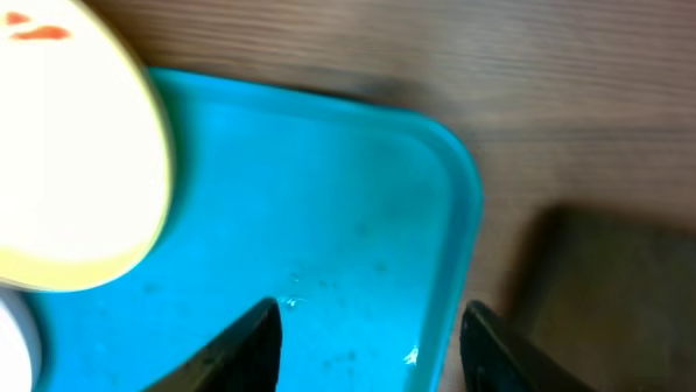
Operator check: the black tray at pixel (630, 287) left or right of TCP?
right
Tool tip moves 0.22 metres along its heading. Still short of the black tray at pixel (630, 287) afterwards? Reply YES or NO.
NO
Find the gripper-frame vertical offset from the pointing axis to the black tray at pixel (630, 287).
0.075 metres down
